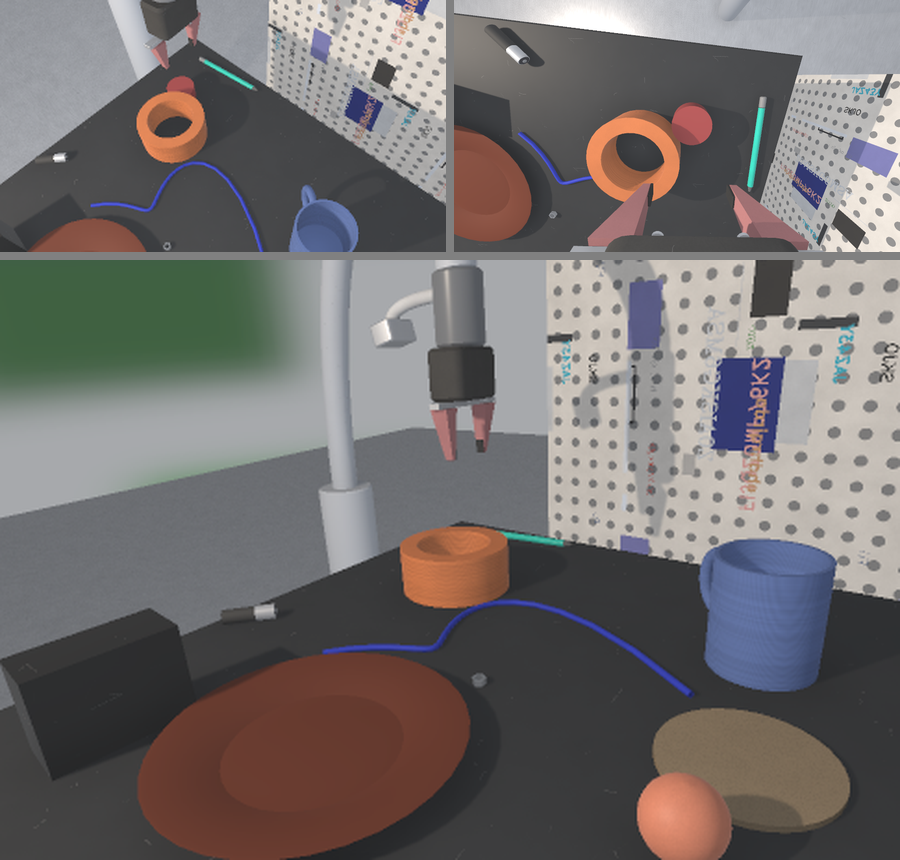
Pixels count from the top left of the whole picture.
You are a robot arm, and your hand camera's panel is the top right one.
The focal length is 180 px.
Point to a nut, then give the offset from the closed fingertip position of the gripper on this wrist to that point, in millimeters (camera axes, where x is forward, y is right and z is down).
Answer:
[553,214], offset (161, -210, 97)

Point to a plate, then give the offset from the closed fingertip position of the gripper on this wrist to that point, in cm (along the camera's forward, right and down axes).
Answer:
(487, 189), offset (15.6, -31.1, 5.5)

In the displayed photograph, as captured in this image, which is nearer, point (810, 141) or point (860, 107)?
point (860, 107)

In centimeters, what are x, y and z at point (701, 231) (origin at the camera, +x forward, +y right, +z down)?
(29.4, 4.0, 17.0)

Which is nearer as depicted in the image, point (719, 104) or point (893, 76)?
point (719, 104)

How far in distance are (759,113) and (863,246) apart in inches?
15.04

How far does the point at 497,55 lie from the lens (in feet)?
0.774

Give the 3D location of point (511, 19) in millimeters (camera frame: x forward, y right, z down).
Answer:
(856, -781, -505)

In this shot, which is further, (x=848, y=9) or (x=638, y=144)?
(x=848, y=9)

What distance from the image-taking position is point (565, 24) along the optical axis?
0.850 metres

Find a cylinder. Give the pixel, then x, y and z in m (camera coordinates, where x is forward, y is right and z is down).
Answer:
(691, 124), at (0.216, 0.018, -0.002)

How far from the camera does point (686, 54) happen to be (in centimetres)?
22.4

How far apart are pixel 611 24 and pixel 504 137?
0.754m

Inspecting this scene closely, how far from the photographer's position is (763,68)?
8.81 inches

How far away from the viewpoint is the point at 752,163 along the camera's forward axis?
0.822 ft

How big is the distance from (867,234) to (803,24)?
82.0 cm

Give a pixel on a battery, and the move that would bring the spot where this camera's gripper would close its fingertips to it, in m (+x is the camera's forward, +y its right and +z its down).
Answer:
(506, 44), offset (0.086, -0.214, -0.145)

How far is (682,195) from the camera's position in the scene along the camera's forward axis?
0.912 ft

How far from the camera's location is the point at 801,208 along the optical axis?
53.4 cm

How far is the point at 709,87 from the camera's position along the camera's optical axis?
233 millimetres

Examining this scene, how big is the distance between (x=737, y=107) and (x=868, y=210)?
36.8 centimetres

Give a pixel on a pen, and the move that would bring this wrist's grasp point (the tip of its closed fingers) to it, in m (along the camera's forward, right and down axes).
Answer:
(756, 141), offset (0.109, 0.097, -0.025)
